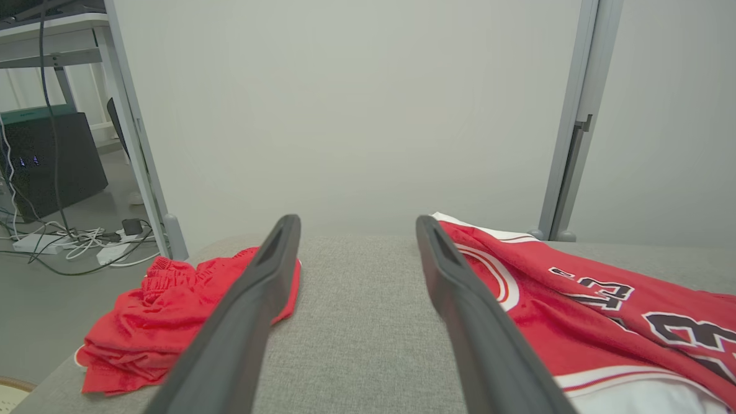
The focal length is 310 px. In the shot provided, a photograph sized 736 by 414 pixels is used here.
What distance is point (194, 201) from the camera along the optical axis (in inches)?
32.80

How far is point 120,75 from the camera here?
2.398ft

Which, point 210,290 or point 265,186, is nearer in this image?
point 210,290

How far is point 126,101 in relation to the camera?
760 millimetres

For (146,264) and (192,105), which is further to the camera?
(146,264)

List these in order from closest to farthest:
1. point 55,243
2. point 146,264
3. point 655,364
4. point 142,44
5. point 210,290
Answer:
point 655,364 < point 210,290 < point 142,44 < point 146,264 < point 55,243

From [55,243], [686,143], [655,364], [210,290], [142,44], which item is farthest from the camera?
[55,243]

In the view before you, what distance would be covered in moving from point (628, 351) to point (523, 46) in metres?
0.55

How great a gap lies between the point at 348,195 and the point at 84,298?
915 mm

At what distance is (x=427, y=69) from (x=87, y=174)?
198.5 cm

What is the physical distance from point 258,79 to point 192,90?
0.17 m

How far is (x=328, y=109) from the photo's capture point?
2.208 feet

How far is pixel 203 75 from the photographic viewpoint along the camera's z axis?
2.249 ft

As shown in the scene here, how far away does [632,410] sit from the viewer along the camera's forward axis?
0.608 ft

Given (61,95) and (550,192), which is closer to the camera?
(550,192)

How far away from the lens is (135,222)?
4.032ft

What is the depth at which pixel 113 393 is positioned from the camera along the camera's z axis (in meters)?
0.23

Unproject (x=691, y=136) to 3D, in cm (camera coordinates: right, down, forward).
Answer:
(64.4, -14.0, 57.5)

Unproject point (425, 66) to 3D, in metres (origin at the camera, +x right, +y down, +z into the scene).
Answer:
(0.116, -0.283, 0.608)

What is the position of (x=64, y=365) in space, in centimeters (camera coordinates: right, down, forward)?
(-28.1, 14.7, 26.5)

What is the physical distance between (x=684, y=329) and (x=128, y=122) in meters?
1.11

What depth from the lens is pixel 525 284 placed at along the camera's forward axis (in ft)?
1.03

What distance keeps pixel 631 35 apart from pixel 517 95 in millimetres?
216
